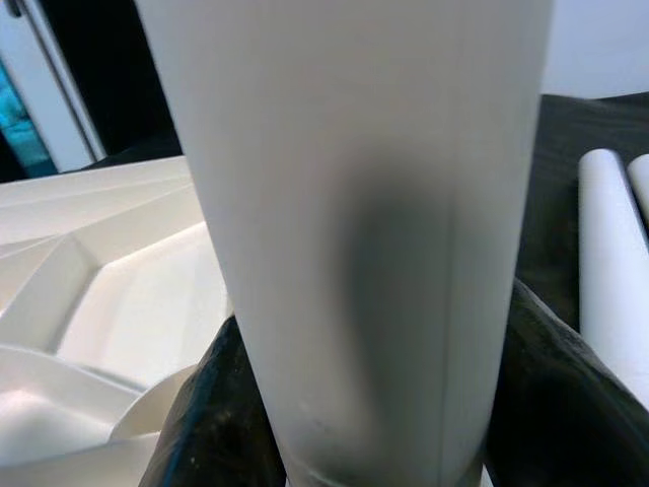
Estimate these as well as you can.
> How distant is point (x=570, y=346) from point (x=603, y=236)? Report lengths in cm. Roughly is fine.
~24 cm
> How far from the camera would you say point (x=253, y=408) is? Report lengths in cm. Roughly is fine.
Depth: 6 cm.
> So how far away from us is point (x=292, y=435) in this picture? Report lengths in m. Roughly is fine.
About 0.06 m.
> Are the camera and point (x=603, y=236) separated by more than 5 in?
yes
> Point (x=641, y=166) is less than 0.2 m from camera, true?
no
